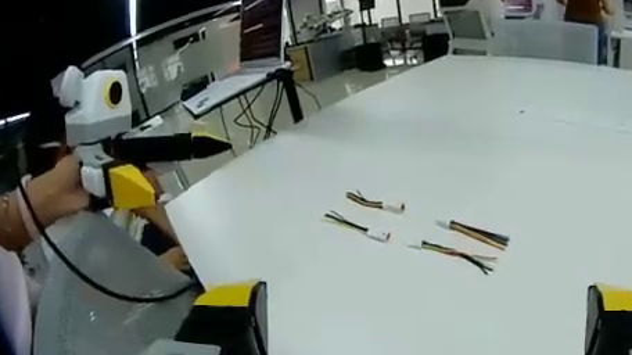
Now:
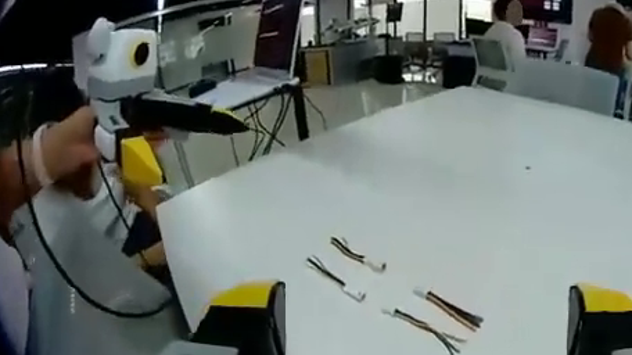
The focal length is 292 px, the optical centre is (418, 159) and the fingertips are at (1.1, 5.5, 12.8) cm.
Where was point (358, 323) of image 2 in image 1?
[385, 259]
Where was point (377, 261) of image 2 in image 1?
[395, 203]
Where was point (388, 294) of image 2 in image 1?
[412, 230]
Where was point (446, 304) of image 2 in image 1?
[472, 229]
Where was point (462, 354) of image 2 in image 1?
[495, 271]
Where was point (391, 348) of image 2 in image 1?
[424, 277]
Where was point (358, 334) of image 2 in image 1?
[388, 271]
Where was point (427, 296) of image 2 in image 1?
[451, 225]
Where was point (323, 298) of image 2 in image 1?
[347, 244]
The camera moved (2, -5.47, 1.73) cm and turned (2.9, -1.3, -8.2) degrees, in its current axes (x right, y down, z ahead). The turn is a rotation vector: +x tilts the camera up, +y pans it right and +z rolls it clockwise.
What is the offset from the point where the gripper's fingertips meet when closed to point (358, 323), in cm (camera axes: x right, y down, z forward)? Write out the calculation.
In image 1: (385, 259)
Lens distortion: too large to triangulate
Estimated depth ~ 25.8 cm
Right of the camera ~ -6.2 cm
Down from the camera ~ 16.7 cm
From the fingertips = (right, down, depth) - fingertips = (-6.2, 16.7, 25.8) - (1.1, 5.5, 12.8) = (-7.3, 11.2, 13.0) cm
Between the fingers? no
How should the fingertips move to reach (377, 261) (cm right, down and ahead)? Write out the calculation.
In image 1: (395, 203)
Lens distortion: too large to triangulate
Estimated depth ~ 34.2 cm
Right of the camera ~ -5.1 cm
Down from the camera ~ 12.6 cm
From the fingertips = (right, down, depth) - fingertips = (-5.1, 12.6, 34.2) - (1.1, 5.5, 12.8) = (-6.2, 7.1, 21.4) cm
Between the fingers? no
